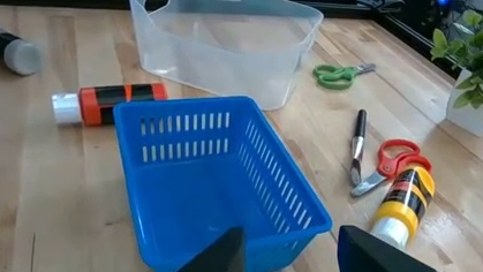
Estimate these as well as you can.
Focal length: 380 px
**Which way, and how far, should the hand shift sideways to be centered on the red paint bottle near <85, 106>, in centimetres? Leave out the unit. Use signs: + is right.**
-16.9

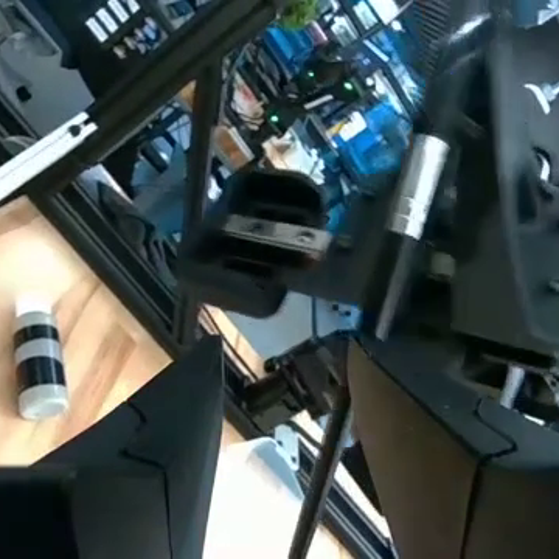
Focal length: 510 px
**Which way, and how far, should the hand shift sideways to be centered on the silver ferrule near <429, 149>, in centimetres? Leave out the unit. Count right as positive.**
+2.7

